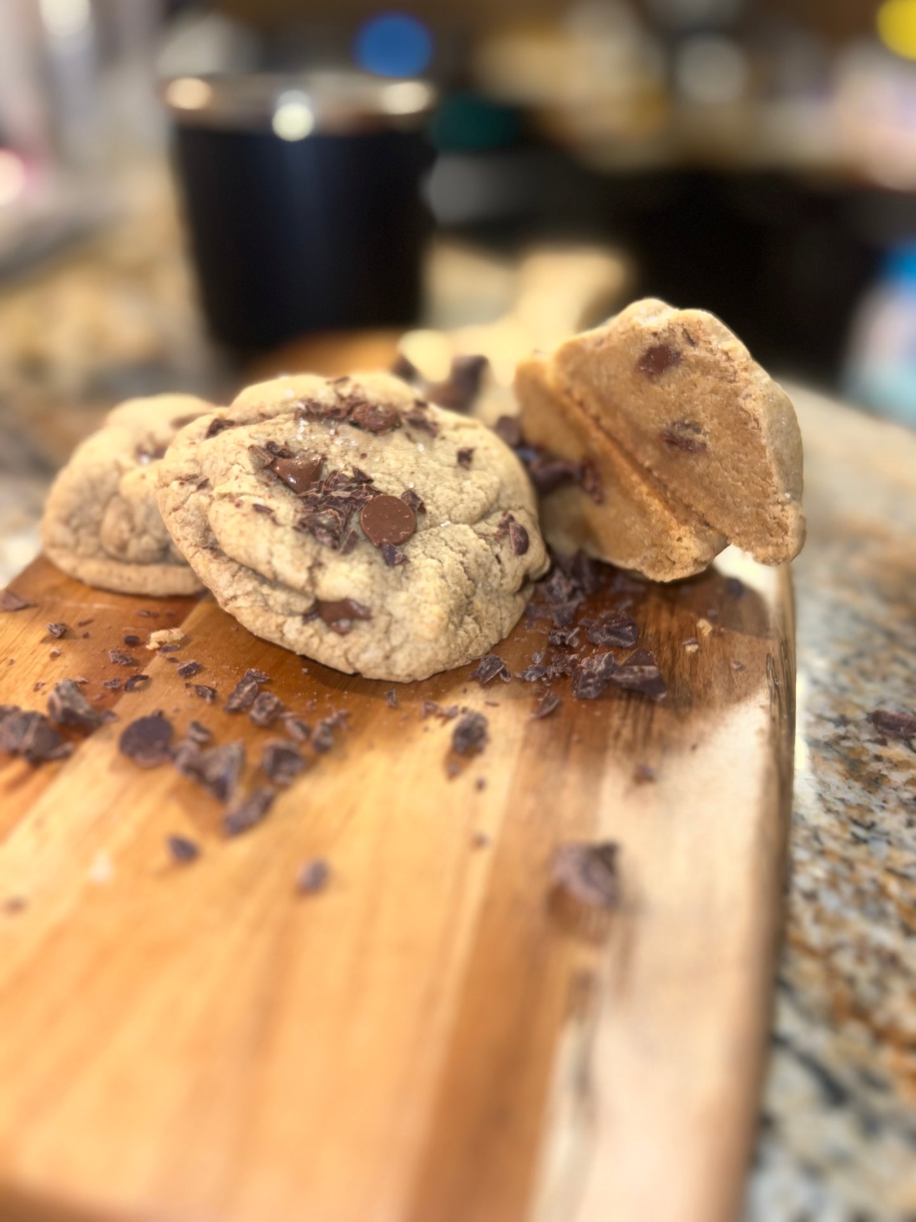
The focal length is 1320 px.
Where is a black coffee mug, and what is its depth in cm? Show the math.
Location: (302, 200)
Opposite edges: (280, 77), (329, 329)
Apparent size = sqrt((329 - 280)^2 + (329 - 77)^2) = 257 px
Actual size: about 8.5 cm
Depth = focal length * actual size / apparent size = 1320 * 8.5 / 257 = 43.7 cm
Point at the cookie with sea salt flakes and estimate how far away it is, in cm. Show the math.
Location: (357, 524)
Opposite edges: (163, 462), (532, 579)
Apparent size = sqrt((532 - 163)^2 + (579 - 462)^2) = 387 px
Actual size: about 8.9 cm
Depth = focal length * actual size / apparent size = 1320 * 8.9 / 387 = 30.4 cm
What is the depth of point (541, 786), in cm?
27.8
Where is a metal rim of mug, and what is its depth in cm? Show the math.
Location: (299, 103)
Opposite edges: (163, 100), (433, 103)
Apparent size = sqrt((433 - 163)^2 + (103 - 100)^2) = 270 px
Actual size: about 8.8 cm
Depth = focal length * actual size / apparent size = 1320 * 8.8 / 270 = 43.0 cm
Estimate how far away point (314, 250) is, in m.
0.442
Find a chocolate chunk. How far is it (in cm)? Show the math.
Location: (587, 872)
Opposite edges: (557, 851), (619, 896)
Apparent size = sqrt((619 - 557)^2 + (896 - 851)^2) = 77 px
Actual size: about 1.5 cm
Depth = focal length * actual size / apparent size = 1320 * 1.5 / 77 = 25.7 cm
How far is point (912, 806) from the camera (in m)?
0.290
